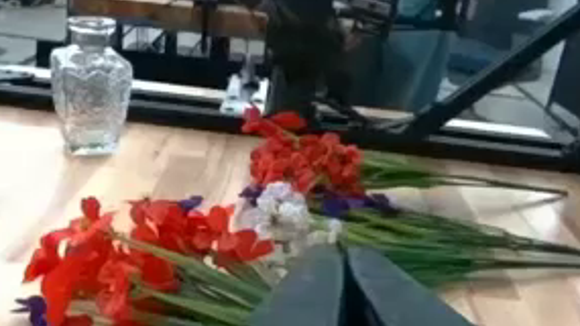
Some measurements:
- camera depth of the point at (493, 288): 0.49 metres
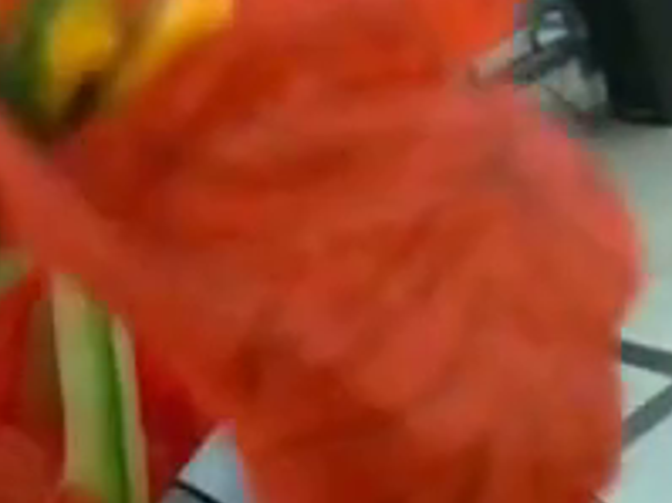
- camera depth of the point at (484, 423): 0.06 metres
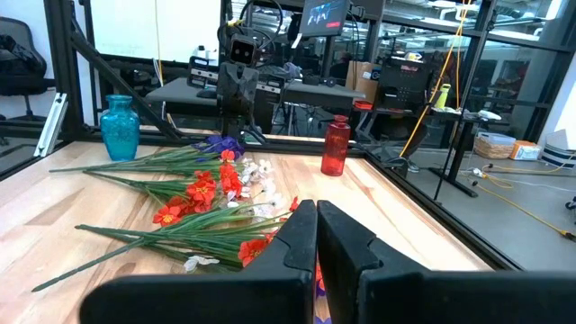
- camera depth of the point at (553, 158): 4.27 metres
